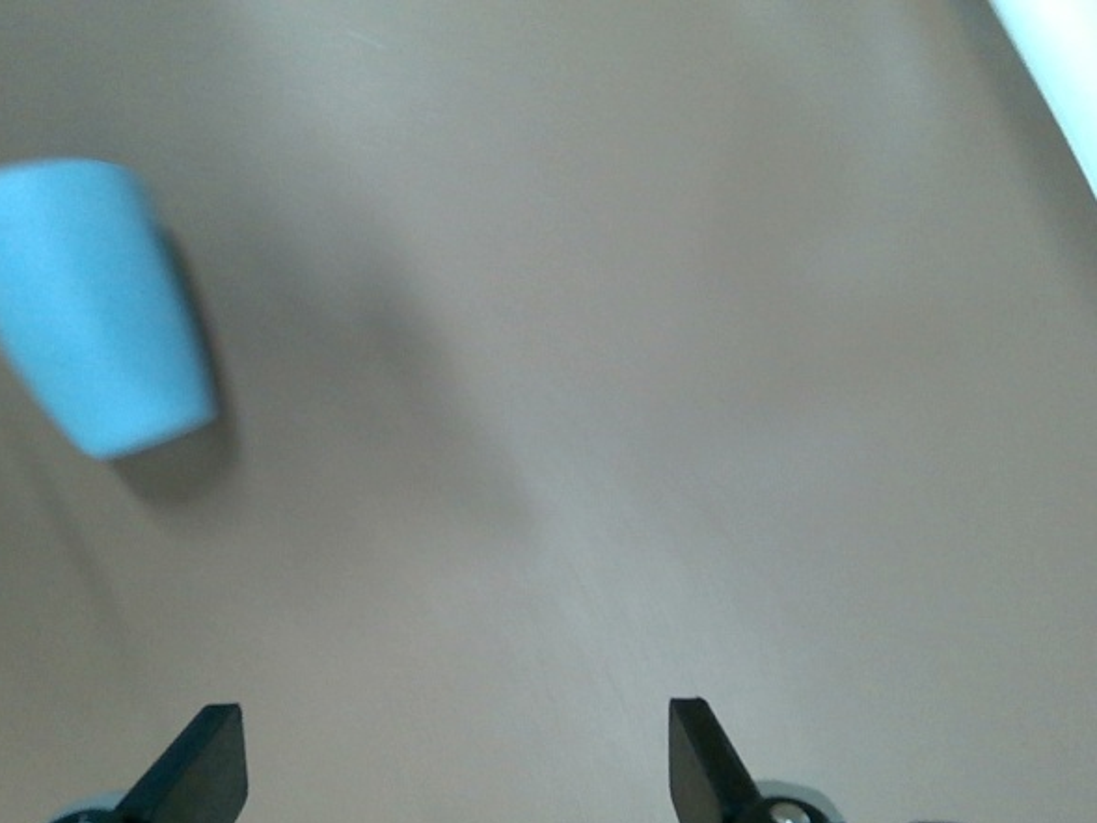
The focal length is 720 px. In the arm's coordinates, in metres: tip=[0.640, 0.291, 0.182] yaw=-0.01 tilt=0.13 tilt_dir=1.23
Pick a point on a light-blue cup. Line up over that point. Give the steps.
Light-blue cup: at (51, 242)
Spot straight below the gripper: (463, 579)
Error right in the image ≈ -0.154 m
Error up in the image ≈ 0.139 m
Image right, in the arm's axes = (cos(yaw), sin(yaw)) = (cos(-0.01), sin(-0.01)) = (1.000, -0.010)
Image up, in the arm's axes = (-sin(yaw), cos(yaw)) = (0.010, 1.000)
Move = error right × image right + error up × image up = -0.154 × (1.000, -0.010) + 0.139 × (0.010, 1.000) = (-0.153, 0.141) m
Target = tip + move = (0.640, 0.291) + (-0.153, 0.141) = (0.487, 0.432) m
Distance to move = √((-0.153)² + 0.141²) = 0.208 m
Lined up before moving (within 0.02 m)? 0.208 ≥ 0.02, so no
